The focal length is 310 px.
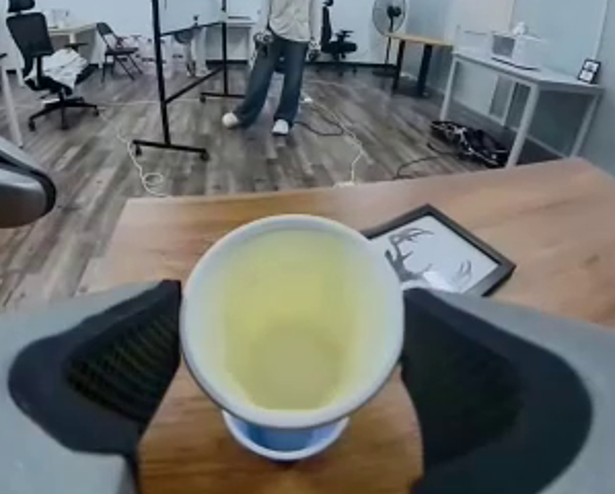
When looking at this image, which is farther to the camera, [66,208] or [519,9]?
[519,9]

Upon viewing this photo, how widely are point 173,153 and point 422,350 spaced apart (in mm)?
2329

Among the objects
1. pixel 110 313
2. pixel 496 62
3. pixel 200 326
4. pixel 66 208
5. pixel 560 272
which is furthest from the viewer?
pixel 496 62

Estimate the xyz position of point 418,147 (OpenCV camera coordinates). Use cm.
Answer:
(96.5, -80.2, 250.1)

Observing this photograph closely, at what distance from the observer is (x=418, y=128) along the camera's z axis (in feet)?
9.331

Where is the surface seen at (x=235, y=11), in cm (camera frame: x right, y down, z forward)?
(-107.3, -342.8, 362.2)

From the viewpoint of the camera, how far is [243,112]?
7.846 feet

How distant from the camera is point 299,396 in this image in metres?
0.104

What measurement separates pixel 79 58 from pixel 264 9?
1.995m

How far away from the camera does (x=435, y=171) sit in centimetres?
219.0

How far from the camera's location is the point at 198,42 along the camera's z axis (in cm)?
351.0

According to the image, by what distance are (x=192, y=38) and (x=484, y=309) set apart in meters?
4.575

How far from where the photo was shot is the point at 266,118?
2.721m

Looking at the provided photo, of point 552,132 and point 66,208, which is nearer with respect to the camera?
point 66,208

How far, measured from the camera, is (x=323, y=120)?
9.232 ft

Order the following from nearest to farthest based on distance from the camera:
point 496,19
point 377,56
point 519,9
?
point 519,9
point 496,19
point 377,56

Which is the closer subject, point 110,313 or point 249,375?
point 110,313

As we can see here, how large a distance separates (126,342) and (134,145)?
238.3 cm

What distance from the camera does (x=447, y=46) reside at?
3.243 m

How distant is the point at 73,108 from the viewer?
8.440ft

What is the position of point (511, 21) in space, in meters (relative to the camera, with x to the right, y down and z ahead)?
(2.364, -2.262, 2.499)

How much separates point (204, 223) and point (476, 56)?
2.932 m

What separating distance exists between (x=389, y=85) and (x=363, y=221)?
4.422 m
